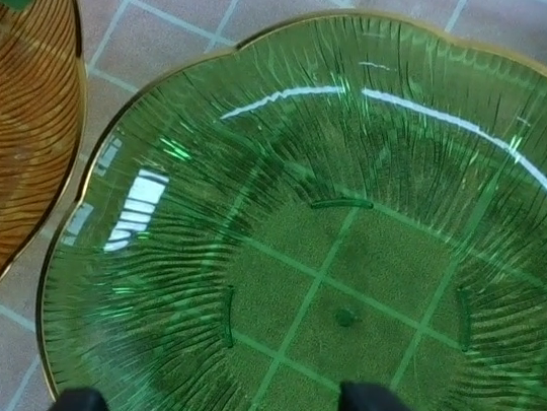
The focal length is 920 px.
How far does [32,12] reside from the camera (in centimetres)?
41.5

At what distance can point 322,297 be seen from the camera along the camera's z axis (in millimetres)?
403

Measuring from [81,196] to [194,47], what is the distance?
0.097m

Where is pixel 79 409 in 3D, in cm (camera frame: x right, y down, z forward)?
(-2.2, 2.4, 10.5)

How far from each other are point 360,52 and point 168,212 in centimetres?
10.6

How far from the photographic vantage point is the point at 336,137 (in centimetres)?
40.5

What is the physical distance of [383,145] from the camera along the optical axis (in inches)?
15.93

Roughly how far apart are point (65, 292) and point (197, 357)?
6.5 cm

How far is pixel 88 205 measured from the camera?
1.232 feet

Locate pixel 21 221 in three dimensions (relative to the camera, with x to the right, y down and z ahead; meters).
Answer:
(-0.108, 0.007, 0.389)

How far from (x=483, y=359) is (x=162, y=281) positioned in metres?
0.139

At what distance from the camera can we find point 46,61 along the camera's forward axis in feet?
1.347

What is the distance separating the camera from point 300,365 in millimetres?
396

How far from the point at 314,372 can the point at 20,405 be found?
0.128 m

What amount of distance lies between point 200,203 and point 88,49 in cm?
9.4

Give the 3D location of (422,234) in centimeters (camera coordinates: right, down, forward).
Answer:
(6.5, 1.3, 40.8)

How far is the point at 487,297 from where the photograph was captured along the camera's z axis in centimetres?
40.1

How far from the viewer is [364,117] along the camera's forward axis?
1.313 feet
